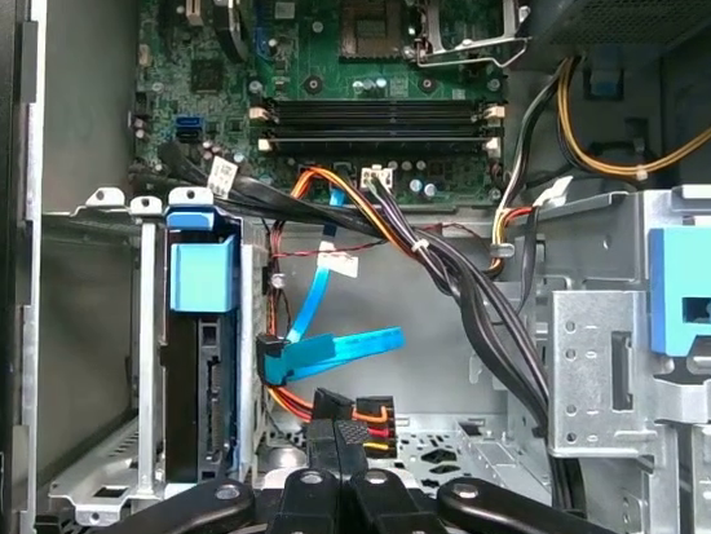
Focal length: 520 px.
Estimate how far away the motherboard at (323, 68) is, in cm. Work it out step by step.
Physical size ≈ 24.1 cm
Endpoints: (139, 66), (502, 70)
Size in pixels = √((502 − 139)² + (70 − 66)²) = 363 px
Distance = focal length × physical size / size in pixels = 520 × 24.1 / 363 = 34.5 cm
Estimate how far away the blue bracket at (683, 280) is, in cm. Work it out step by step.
Physical size ≈ 4.5 cm
Endpoints: (683, 226), (683, 356)
Size in pixels = 356 − 226 = 130 px
Distance = focal length × physical size / size in pixels = 520 × 4.5 / 130 = 18.0 cm
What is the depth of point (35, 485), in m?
0.188
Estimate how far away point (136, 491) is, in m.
0.199
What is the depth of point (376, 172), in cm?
31.1
